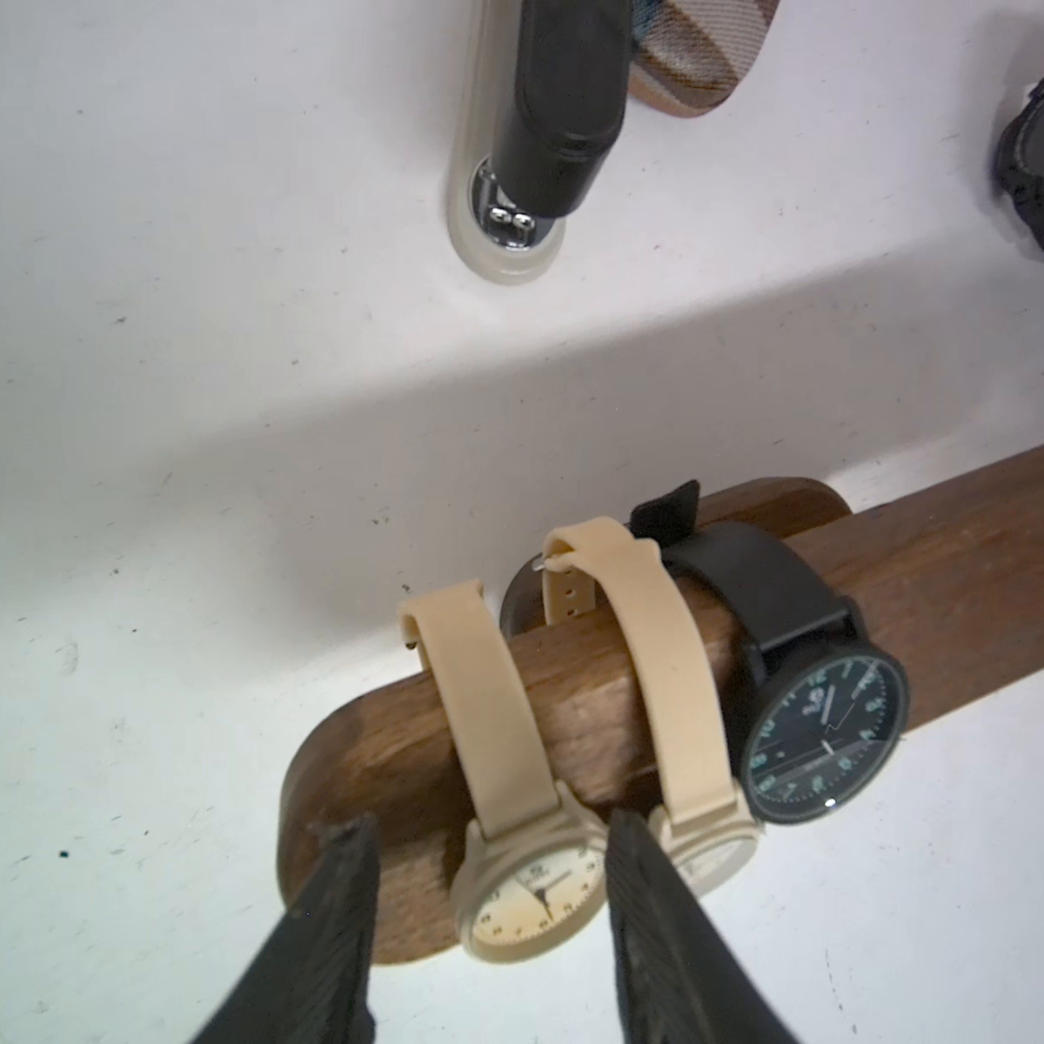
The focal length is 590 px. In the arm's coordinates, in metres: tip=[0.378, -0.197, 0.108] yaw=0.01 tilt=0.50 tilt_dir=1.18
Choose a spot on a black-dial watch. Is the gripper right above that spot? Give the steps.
Black-dial watch: pixel (819, 740)
Spot straight below the gripper: (493, 834)
Offset right in the image ≈ 0.066 m
Offset up in the image ≈ 0.008 m
Image right, in the arm's axes = (cos(yaw), sin(yaw)) = (cos(0.01), sin(0.01)) = (1.000, 0.010)
Image up, in the arm's axes = (-sin(yaw), cos(yaw)) = (-0.010, 1.000)
Move = offset right * image right + offset up * image up = 0.066 * (1.000, 0.010) + 0.008 * (-0.010, 1.000) = (0.066, 0.009) m
Target = tip + move = (0.378, -0.197) + (0.066, 0.009) = (0.444, -0.188) m
Distance to move = sqrt(0.066^2 + 0.009^2) = 0.067 m
Lined up (within 0.02 m)? 0.067 >= 0.02, so no
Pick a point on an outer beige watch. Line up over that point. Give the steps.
Outer beige watch: pixel (531, 895)
Spot straight below the gripper: (493, 834)
Offset right in the image ≈ 0.007 m
Offset up in the image ≈ -0.012 m
Image right, in the arm's axes = (cos(yaw), sin(yaw)) = (cos(0.01), sin(0.01)) = (1.000, 0.010)
Image up, in the arm's axes = (-sin(yaw), cos(yaw)) = (-0.010, 1.000)
Move = offset right * image right + offset up * image up = 0.007 * (1.000, 0.010) + (-0.012) * (-0.010, 1.000) = (0.007, -0.012) m
Target = tip + move = (0.378, -0.197) + (0.007, -0.012) = (0.385, -0.209) m
Distance to move = sqrt(0.007^2 + (-0.012)^2) = 0.014 m
Lined up already (within 0.02 m)? 0.014 < 0.02, so yes
